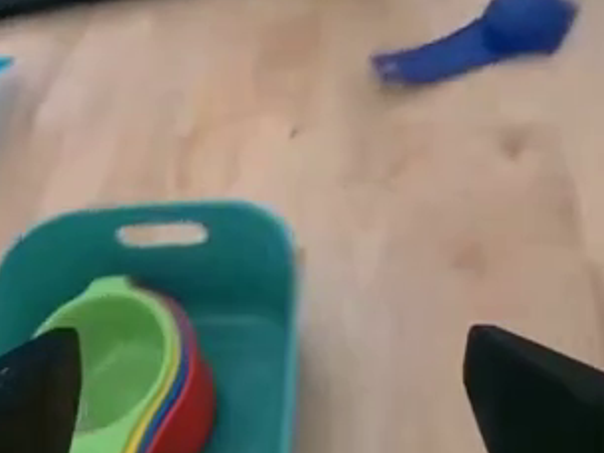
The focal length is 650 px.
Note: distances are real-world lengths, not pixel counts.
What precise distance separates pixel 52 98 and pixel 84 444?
1.087ft

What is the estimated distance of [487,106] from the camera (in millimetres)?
402

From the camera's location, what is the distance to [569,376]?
3.45 inches

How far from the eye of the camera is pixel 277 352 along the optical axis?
12.74 inches

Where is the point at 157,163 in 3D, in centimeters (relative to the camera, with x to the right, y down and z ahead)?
(-9.8, -4.2, 42.6)

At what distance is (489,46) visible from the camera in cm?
42.7

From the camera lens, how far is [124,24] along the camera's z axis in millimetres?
535

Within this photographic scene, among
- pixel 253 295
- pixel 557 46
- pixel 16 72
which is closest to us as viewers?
pixel 253 295

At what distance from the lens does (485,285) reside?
0.330m

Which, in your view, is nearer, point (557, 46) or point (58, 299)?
point (58, 299)

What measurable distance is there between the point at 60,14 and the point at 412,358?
450 mm

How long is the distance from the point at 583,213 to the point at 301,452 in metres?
0.186

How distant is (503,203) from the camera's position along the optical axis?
14.09 inches

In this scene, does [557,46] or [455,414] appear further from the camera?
[557,46]

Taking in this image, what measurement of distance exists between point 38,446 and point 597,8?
44.7cm

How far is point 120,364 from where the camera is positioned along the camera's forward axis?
0.294m

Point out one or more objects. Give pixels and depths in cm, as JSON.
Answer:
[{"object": "green cup", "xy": [98, 368], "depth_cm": 29.4}, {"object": "dark blue cup", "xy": [481, 38], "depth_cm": 43.0}]

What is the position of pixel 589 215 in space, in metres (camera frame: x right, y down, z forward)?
(0.143, -0.005, 0.345)
